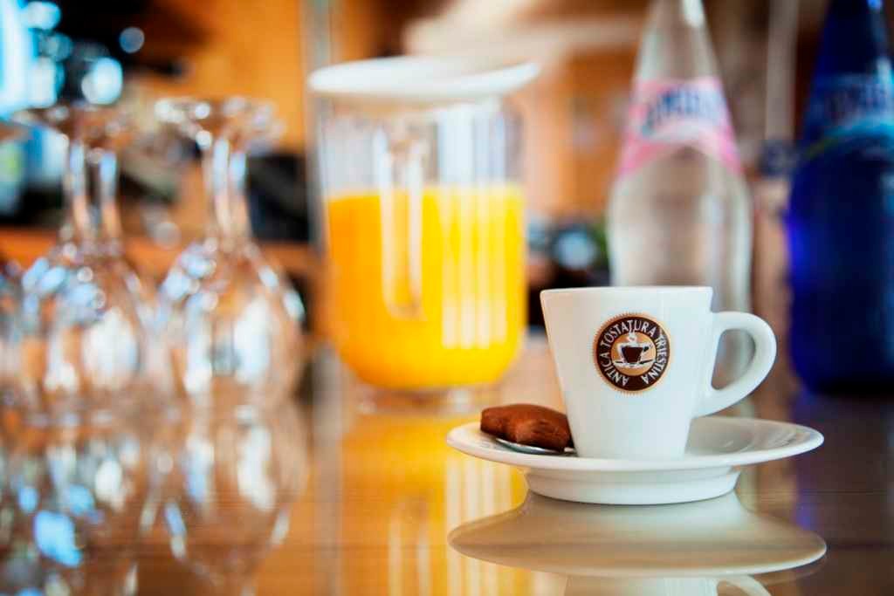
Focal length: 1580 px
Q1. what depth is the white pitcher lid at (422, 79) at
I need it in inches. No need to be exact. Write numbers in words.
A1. thirty-five inches

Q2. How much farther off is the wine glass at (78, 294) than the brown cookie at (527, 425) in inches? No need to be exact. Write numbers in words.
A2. nine inches

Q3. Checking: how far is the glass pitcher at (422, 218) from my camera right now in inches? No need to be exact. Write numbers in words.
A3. thirty-five inches

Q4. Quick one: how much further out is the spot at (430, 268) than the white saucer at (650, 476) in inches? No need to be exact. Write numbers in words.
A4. twelve inches

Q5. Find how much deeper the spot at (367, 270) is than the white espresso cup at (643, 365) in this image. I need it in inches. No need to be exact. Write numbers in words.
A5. twelve inches

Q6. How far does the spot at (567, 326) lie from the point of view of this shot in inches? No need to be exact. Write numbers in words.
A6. twenty-three inches

